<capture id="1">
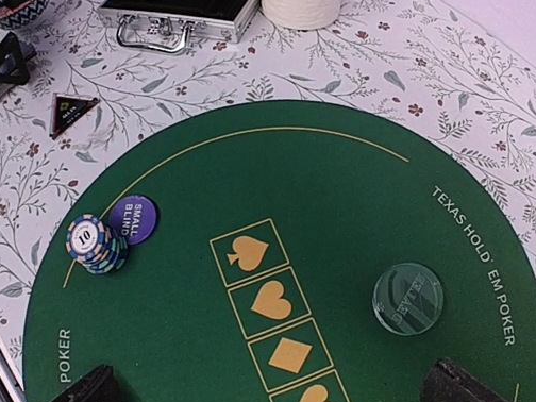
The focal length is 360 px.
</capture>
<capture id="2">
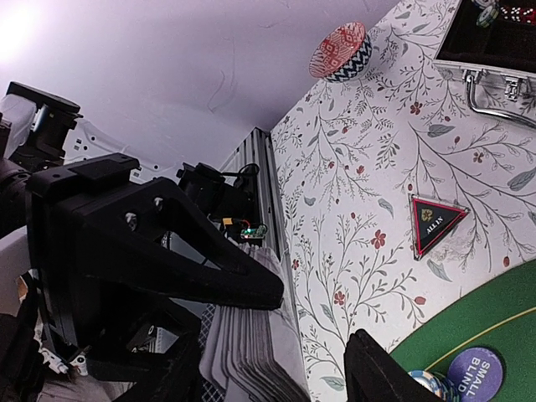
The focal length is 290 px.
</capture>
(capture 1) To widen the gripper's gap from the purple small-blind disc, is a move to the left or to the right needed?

right

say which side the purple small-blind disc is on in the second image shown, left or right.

right

